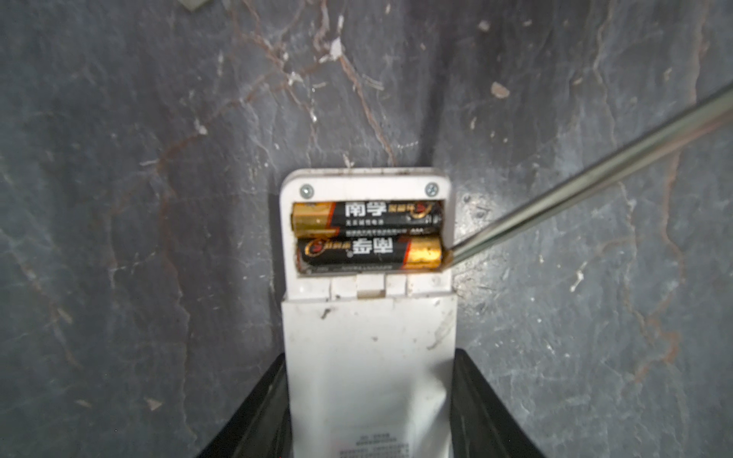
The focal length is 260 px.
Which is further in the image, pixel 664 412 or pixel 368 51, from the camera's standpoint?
pixel 664 412

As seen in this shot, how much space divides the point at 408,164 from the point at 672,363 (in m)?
0.144

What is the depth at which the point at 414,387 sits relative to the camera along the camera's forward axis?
8.3cm

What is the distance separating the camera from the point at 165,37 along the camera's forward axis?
0.247 feet

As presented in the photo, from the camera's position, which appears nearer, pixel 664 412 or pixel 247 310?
pixel 247 310

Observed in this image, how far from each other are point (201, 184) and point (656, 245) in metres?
0.169

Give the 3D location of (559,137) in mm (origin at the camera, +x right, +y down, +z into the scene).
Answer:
(66, -28, 90)

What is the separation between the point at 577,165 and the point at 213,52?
0.412 feet

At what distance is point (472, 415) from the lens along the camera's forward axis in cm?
7.1

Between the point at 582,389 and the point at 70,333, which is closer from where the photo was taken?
the point at 70,333

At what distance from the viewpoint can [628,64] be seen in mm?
87

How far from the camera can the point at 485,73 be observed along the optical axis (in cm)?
8.4

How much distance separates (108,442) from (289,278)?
102 mm

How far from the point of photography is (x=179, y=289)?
89mm

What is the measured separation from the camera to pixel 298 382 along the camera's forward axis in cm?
8.1

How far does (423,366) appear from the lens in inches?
3.23

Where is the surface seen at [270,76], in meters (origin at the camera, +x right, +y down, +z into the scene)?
(-0.031, -0.042, 0.079)

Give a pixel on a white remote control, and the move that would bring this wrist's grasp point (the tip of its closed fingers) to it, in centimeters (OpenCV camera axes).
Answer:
(368, 357), offset (0.0, -1.1, -1.4)
